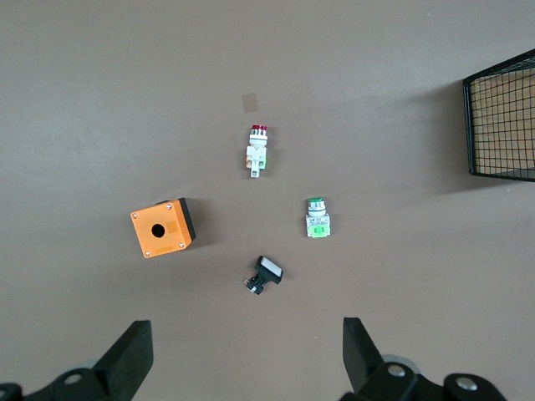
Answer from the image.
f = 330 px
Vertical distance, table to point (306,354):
0 centimetres
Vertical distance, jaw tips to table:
40 centimetres
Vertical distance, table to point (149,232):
6 centimetres
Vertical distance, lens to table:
55 centimetres
